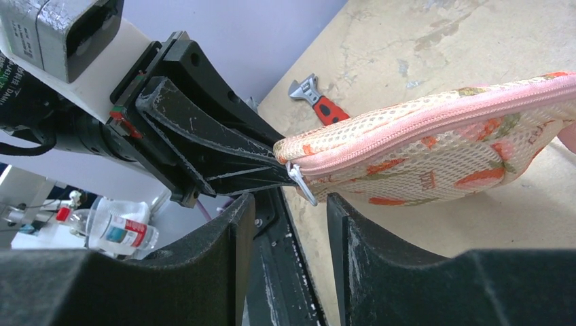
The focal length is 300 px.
### Would the part of the bag at [456, 130] be in the half of this photo touching the neighbouring image if the neighbour went on the right?
[1] no [2] yes
2

### Is the bag at [456, 130]'s pixel x-coordinate less than half the image width?
[1] no [2] yes
1

